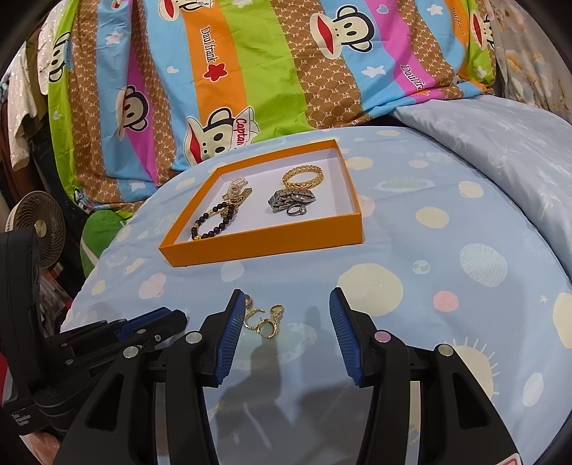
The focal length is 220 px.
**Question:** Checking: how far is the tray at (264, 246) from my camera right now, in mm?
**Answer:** 193 millimeters.

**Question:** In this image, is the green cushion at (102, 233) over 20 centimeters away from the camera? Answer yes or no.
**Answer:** Yes.

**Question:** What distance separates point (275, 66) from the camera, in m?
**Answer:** 0.452 meters.

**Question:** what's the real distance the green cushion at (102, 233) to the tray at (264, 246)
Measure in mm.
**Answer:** 603 millimeters.

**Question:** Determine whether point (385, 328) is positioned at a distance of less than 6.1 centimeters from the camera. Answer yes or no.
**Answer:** No.

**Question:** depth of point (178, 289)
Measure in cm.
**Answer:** 20.1 centimeters.

